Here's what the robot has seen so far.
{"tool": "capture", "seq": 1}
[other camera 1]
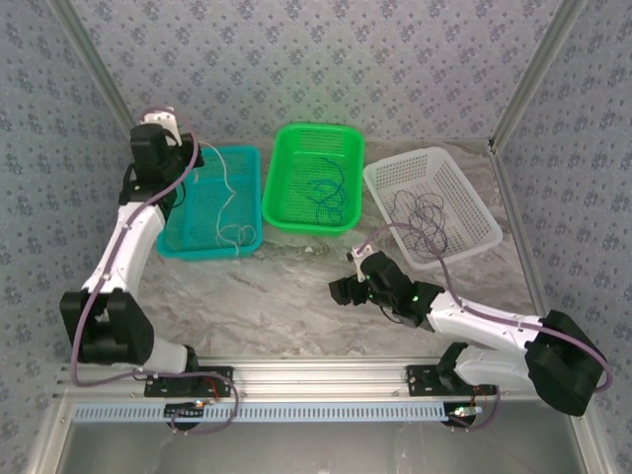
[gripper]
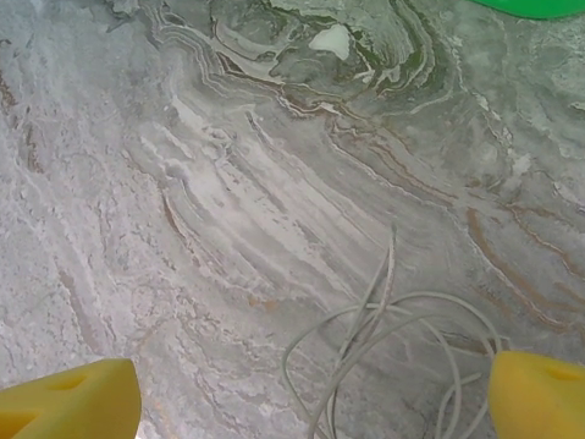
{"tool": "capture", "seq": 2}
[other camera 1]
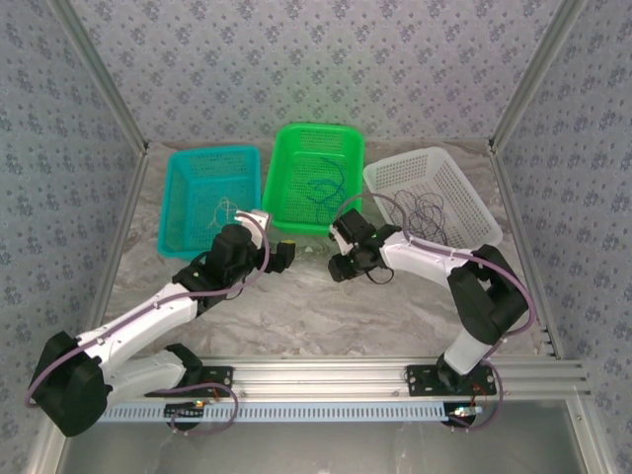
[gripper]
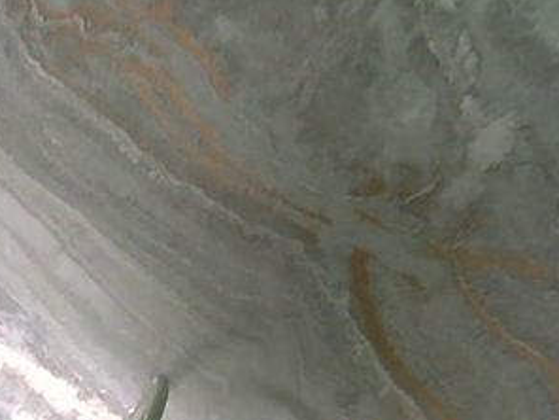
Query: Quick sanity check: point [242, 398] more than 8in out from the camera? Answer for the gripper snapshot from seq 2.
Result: nope
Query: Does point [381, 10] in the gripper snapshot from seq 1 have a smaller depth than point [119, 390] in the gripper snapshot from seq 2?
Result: nope
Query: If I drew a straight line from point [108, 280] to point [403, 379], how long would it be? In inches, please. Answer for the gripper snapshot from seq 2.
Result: about 2.1in
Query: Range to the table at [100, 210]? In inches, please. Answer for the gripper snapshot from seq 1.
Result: about 9.1in
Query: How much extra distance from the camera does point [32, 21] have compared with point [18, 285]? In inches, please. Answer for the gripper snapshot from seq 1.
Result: about 2.5in
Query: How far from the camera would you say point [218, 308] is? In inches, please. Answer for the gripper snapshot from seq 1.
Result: about 7.8in
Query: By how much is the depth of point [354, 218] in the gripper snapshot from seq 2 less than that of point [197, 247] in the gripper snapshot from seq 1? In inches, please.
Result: 3.4in
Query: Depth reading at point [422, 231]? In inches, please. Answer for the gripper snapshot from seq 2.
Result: about 4.8in
